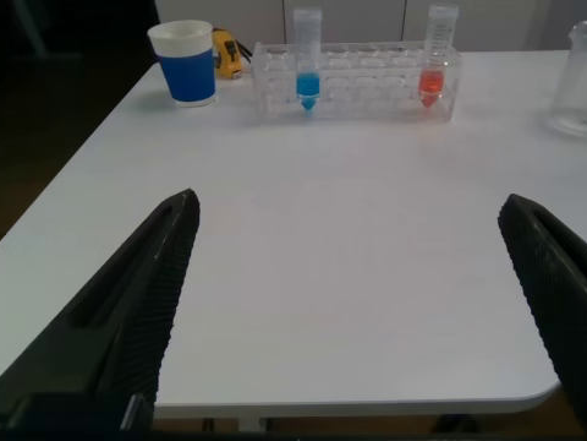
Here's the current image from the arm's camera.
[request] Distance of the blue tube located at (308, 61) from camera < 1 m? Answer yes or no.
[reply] Yes
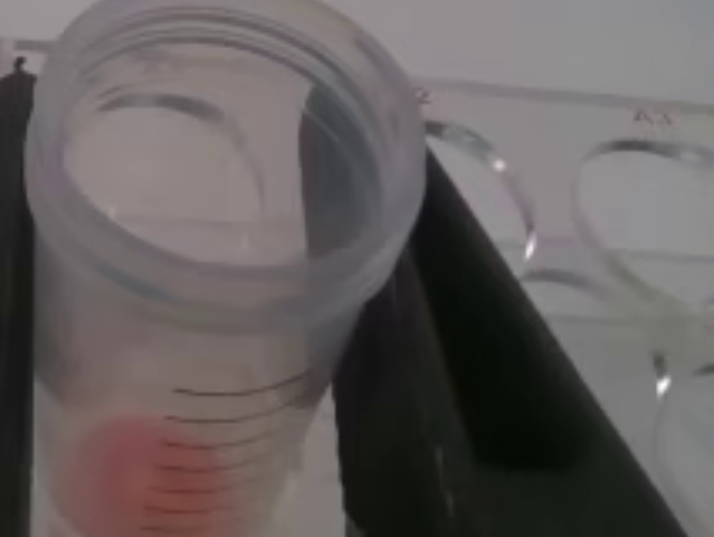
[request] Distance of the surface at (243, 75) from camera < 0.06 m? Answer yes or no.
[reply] No
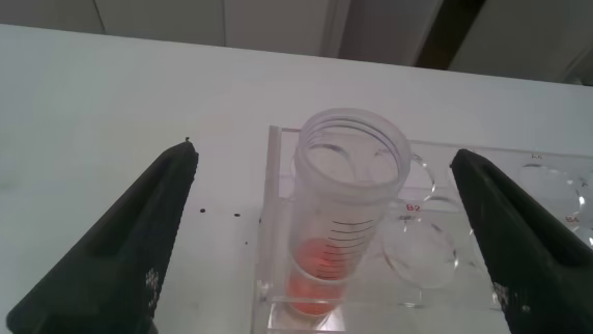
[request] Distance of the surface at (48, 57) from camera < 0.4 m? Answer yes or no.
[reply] Yes
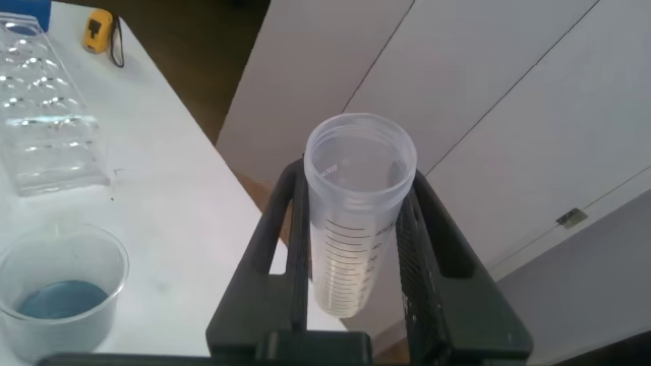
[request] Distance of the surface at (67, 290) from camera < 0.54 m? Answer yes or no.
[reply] Yes
